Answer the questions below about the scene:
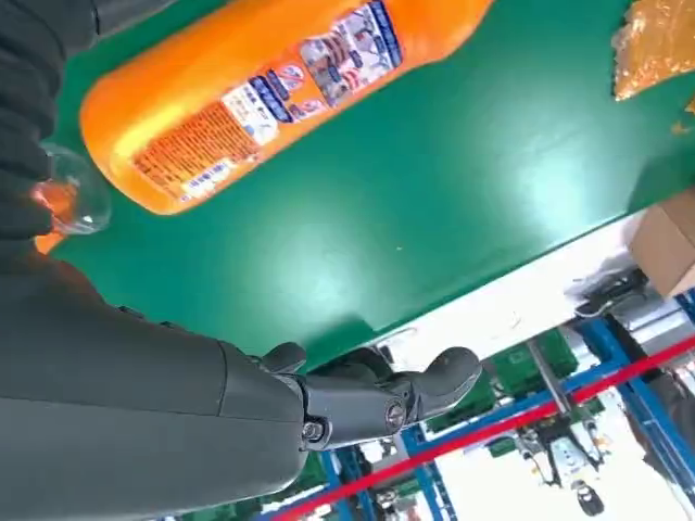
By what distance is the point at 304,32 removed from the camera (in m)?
0.24

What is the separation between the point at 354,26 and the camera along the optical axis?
249 mm

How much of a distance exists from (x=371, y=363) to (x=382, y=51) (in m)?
0.68

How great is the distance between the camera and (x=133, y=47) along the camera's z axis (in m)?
0.27

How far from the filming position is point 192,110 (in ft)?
0.83

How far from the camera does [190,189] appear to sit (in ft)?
0.95

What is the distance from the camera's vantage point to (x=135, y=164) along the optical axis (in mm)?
262

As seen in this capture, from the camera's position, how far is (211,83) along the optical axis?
24.8 cm

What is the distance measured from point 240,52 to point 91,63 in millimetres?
96

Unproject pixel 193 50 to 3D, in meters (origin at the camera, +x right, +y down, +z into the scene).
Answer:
(-0.079, -0.108, 0.245)

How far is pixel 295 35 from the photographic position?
24.5 centimetres

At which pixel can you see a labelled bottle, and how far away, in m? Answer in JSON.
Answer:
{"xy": [266, 88], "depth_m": 0.256}

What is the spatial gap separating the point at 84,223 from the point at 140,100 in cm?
16.0

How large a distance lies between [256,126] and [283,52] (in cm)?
4.4

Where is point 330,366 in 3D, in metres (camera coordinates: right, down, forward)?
(-0.030, 0.193, 0.859)
